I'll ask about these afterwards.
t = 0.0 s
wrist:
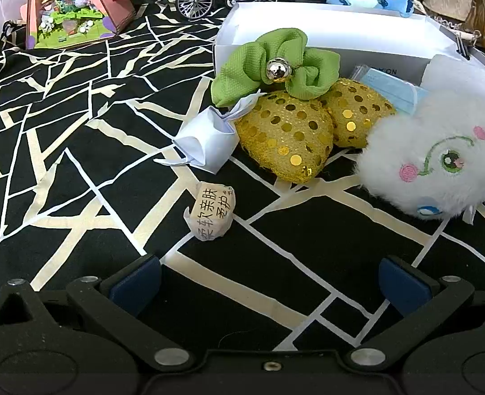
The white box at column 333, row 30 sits 40.0 centimeters from the camera.
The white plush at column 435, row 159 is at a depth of 14.8 centimeters.
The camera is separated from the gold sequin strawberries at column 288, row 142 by 18.0 centimeters.
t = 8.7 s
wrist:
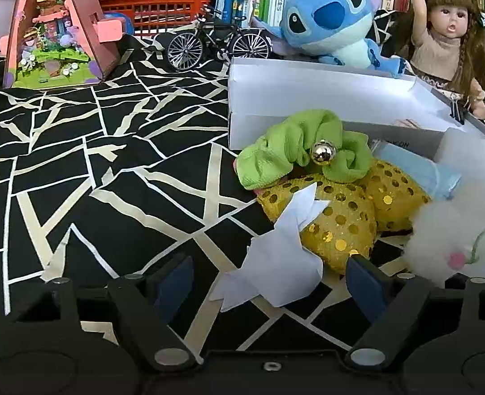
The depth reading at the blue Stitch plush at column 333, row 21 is 41.9 centimeters.
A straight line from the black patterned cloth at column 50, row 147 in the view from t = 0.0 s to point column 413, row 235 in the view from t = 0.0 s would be 26.4 centimeters long.
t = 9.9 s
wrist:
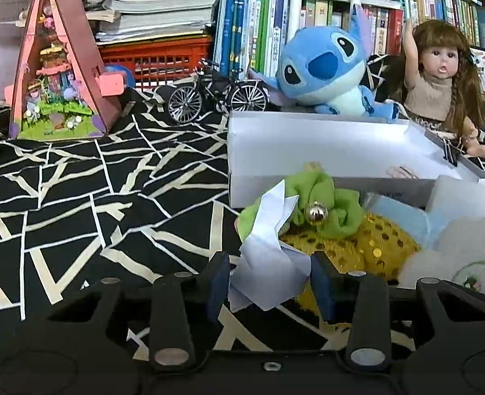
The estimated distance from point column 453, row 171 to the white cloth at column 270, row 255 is 35.3 centimeters.
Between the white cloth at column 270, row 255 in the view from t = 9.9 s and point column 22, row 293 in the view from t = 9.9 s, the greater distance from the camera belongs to point column 22, row 293 in the view from t = 9.9 s.
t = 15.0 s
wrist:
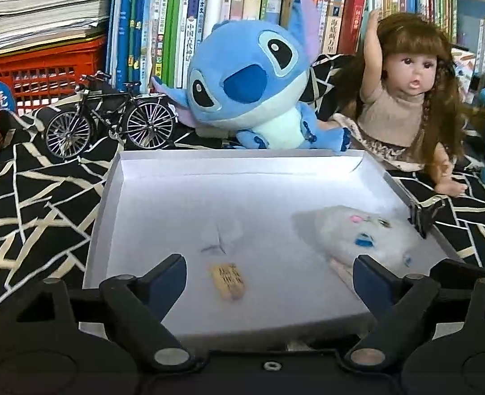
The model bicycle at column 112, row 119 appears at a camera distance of 40.4 centimeters.
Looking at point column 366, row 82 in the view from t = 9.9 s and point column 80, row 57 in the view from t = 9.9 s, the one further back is point column 366, row 82 in the view from t = 9.9 s.
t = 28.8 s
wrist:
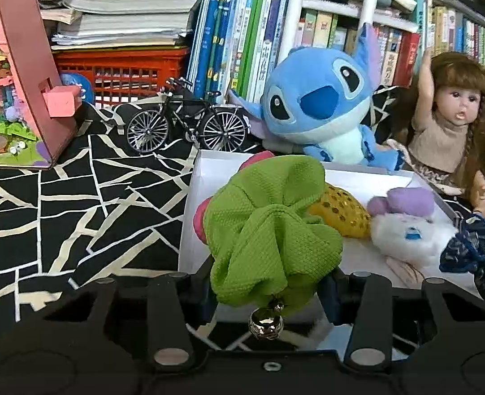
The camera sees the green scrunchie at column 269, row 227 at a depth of 11.5 centimeters.
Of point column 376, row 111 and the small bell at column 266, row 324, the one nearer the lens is the small bell at column 266, row 324.
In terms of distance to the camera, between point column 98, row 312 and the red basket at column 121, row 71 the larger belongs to the red basket at column 121, row 71.
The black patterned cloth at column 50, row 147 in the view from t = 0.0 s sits 23.5 centimeters from the camera.
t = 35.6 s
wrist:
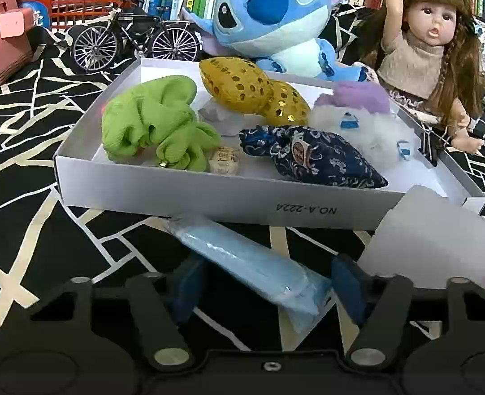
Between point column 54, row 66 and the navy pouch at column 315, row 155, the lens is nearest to the navy pouch at column 315, row 155.
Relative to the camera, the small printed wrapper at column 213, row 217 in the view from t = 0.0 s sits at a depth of 16.2 centimeters.
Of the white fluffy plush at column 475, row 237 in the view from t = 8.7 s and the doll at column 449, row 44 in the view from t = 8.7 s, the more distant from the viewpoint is the doll.
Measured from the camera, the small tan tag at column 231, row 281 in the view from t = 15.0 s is 24.8 centimeters away.
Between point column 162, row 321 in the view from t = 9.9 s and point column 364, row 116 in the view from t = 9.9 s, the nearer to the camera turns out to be point column 162, row 321 in the view from t = 9.9 s.
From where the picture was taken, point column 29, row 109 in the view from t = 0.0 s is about 29.2 centimeters away.
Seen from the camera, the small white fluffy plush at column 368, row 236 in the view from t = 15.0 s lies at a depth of 24.0 centimeters.
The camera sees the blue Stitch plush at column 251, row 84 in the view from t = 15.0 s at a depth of 33.1 centimeters.
